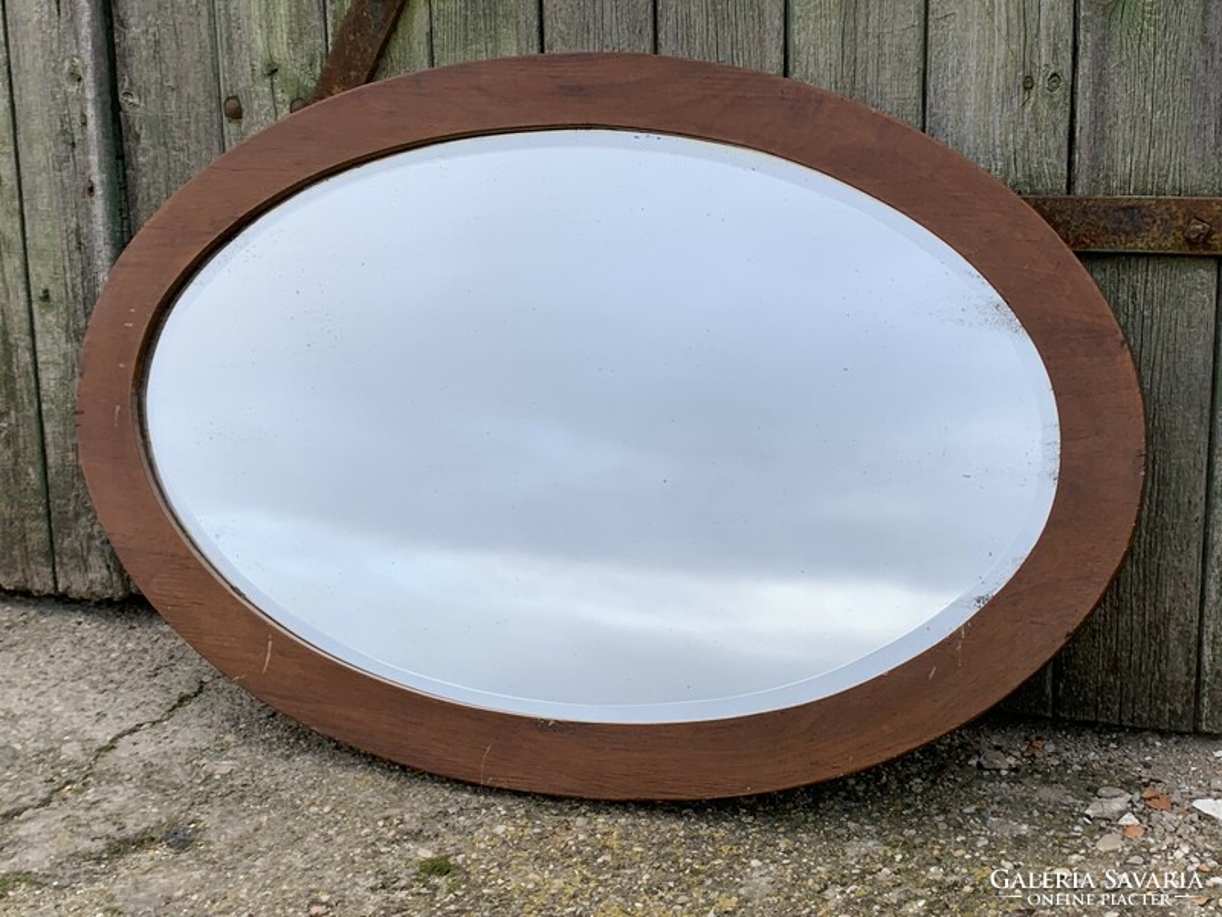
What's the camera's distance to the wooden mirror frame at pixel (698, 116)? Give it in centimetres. 127.6 cm
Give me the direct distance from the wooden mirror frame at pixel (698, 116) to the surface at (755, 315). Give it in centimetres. 15.9 cm
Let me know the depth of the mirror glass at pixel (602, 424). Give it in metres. 1.305 m
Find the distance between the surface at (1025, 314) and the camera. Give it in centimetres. 124.1 cm
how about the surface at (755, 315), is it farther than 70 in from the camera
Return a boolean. False
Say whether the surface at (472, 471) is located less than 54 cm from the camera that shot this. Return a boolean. False
